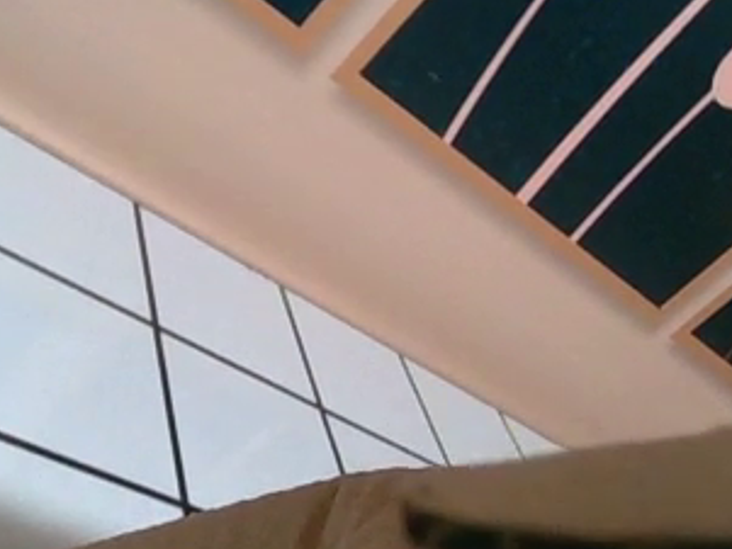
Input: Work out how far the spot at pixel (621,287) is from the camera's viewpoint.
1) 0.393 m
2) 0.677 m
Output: 2)
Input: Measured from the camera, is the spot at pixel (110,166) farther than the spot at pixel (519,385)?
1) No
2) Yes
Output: 1)
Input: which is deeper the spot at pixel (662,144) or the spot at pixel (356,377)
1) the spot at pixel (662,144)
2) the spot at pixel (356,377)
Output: 1)
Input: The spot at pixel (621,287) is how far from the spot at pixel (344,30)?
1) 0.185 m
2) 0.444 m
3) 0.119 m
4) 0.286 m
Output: 4)
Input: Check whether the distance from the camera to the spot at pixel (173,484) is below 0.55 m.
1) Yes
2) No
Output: 1)
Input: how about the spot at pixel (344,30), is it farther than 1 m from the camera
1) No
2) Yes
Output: 1)
